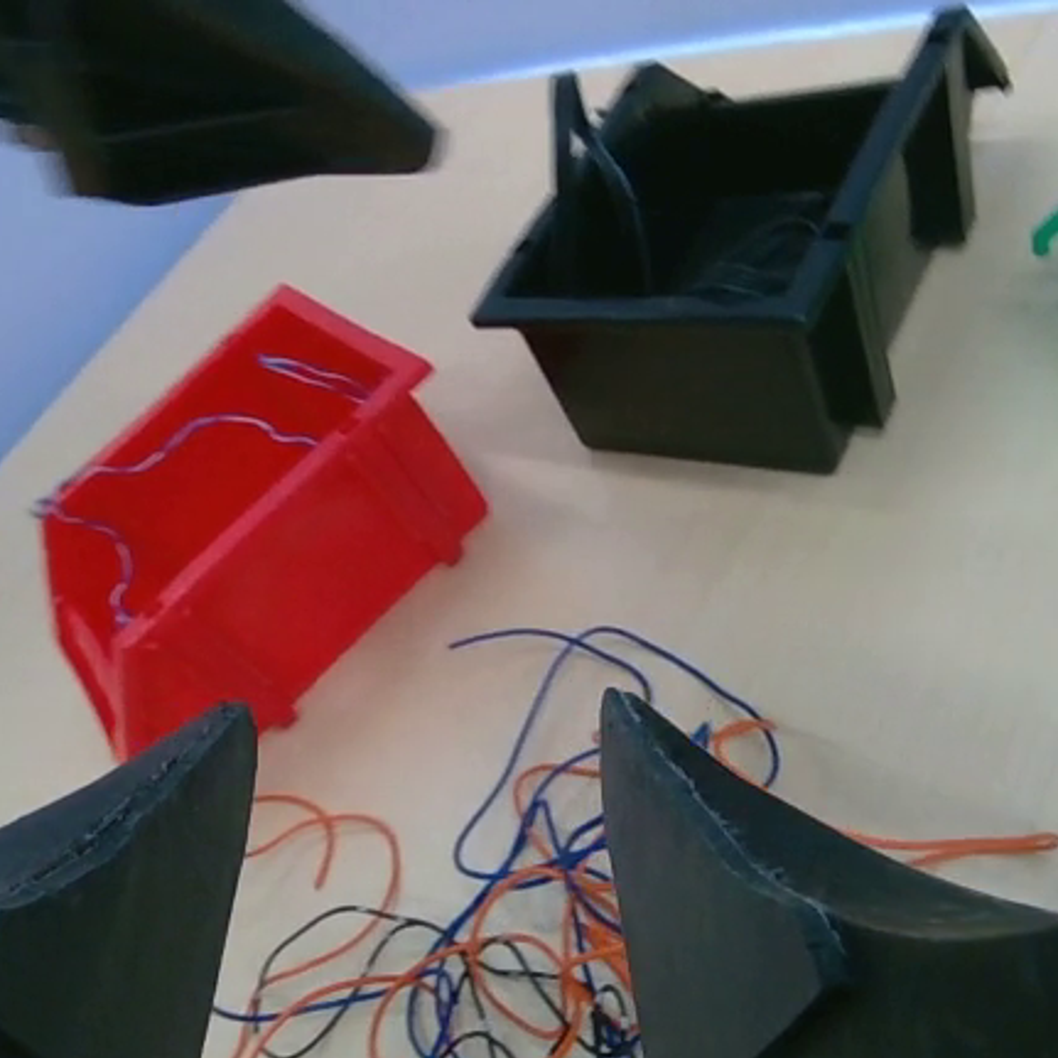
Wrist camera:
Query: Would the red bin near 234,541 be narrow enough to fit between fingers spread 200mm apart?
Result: yes
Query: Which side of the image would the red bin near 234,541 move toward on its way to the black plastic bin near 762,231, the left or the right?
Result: right
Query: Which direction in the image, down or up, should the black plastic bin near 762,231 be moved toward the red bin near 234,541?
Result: down
